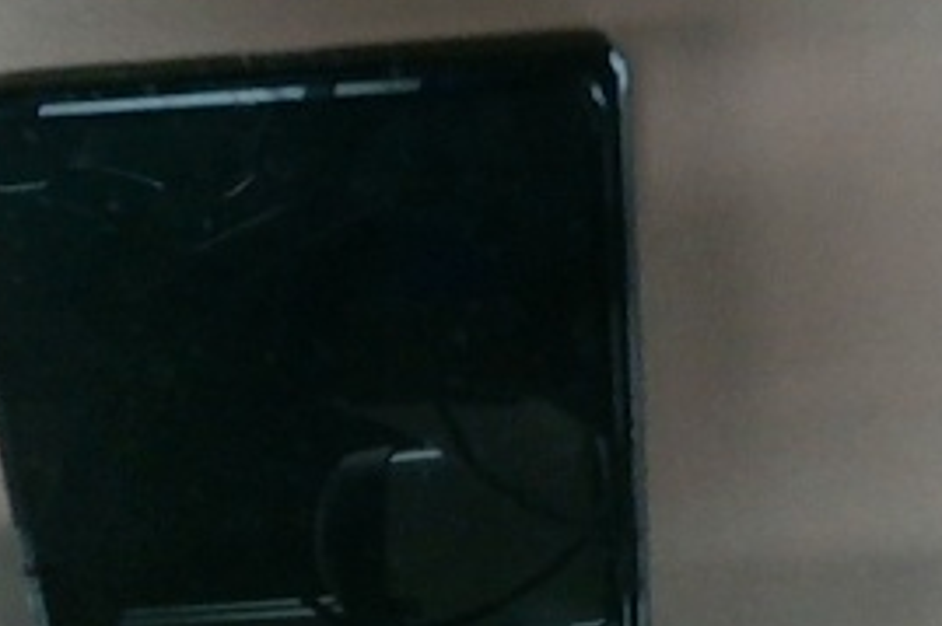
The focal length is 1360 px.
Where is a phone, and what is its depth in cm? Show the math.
Pixel: (306, 299)
Edge pixels: (28, 572), (644, 547)
Apparent size = sqrt((644 - 28)**2 + (572 - 547)**2) = 617 px
Real size ~ 7.1 cm
Depth = focal length * real size / apparent size = 1360 * 7.1 / 617 = 15.6 cm
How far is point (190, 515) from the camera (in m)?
0.152
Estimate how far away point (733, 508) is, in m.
0.166
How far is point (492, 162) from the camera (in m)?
0.140
